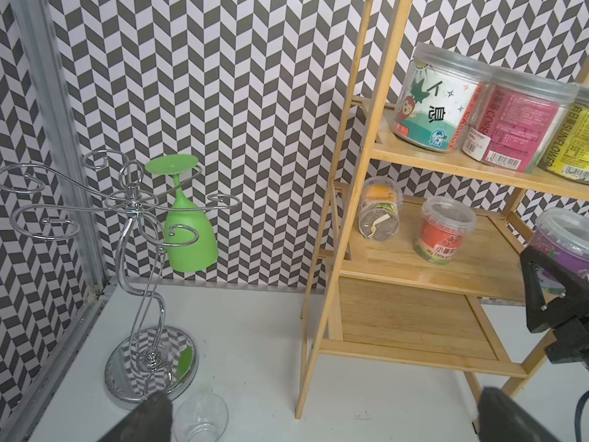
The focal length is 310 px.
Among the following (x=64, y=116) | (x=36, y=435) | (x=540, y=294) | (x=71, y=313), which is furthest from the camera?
(x=71, y=313)

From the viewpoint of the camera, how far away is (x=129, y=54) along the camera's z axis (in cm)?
52.3

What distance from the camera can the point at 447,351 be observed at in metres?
0.466

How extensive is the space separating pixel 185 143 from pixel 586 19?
0.734 m

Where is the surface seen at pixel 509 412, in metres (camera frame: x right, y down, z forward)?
(0.053, 0.044, 0.075)

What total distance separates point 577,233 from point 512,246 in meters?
0.188

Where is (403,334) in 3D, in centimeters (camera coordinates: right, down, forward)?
(17.0, 16.5, 47.7)

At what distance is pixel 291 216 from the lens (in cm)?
69.0

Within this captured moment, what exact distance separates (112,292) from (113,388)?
22.9cm

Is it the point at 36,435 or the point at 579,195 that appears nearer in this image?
the point at 579,195

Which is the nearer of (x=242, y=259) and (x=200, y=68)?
(x=200, y=68)

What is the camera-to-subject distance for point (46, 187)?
551mm

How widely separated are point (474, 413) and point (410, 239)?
0.380m

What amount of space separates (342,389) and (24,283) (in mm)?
566

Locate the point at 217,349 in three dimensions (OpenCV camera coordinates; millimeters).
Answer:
(-147, 234, 613)

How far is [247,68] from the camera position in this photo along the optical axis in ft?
1.766

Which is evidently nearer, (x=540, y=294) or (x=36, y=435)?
(x=540, y=294)

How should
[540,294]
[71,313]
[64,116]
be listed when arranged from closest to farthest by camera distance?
[540,294], [64,116], [71,313]

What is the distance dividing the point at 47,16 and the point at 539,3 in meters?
0.779

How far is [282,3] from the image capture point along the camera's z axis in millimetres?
489

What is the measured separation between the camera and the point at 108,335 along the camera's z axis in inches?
23.91

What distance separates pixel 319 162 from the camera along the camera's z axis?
24.79 inches

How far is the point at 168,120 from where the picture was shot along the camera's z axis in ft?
1.909
